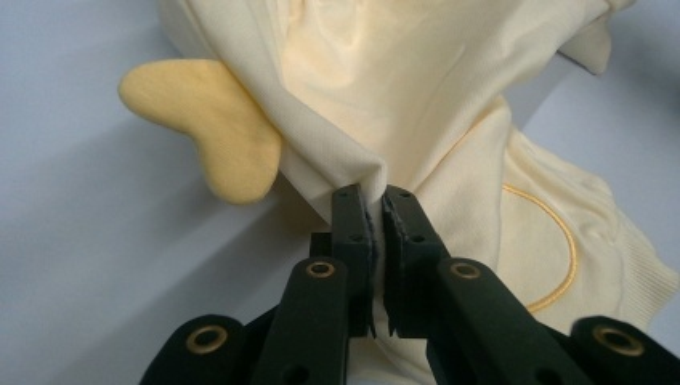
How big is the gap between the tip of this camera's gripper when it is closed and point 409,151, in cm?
5.1

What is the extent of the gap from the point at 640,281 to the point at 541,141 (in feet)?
0.291

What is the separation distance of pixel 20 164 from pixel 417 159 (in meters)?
0.144

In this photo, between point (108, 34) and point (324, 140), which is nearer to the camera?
point (324, 140)

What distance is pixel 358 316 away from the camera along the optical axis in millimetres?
78

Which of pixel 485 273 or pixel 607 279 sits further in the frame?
pixel 607 279

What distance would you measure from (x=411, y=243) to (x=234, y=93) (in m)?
0.060

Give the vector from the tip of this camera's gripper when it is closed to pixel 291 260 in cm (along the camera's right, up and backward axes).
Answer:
(-2.8, -1.8, -1.8)

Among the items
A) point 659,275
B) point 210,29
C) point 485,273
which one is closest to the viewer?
point 485,273

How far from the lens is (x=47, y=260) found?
0.108 m

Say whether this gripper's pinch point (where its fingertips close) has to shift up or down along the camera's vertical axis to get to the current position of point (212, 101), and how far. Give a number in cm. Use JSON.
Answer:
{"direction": "up", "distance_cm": 3.1}

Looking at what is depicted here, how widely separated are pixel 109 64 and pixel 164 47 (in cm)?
2.4

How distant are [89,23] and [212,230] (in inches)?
4.25

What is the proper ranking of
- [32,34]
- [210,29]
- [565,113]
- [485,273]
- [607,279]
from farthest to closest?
[565,113] > [607,279] > [32,34] > [210,29] > [485,273]

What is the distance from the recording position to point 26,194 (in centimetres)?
11.4

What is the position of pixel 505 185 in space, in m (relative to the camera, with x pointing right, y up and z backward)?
(0.084, 0.004, -0.175)

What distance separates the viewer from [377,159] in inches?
4.03

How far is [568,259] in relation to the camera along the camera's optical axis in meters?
0.162

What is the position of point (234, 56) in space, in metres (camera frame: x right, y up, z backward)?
(-0.028, 0.036, -0.092)

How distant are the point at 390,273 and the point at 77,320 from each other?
3.77 inches

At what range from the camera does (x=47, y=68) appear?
0.134m

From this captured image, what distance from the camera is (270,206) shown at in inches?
5.44

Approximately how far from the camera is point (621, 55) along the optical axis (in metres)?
0.284

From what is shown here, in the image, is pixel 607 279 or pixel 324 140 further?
pixel 607 279

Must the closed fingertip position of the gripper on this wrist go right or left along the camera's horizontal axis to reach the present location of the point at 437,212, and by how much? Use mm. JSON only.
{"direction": "right", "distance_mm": 29}

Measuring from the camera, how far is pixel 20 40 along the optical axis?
0.136m

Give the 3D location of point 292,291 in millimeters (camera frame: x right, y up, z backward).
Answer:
(-9, -18, -64)
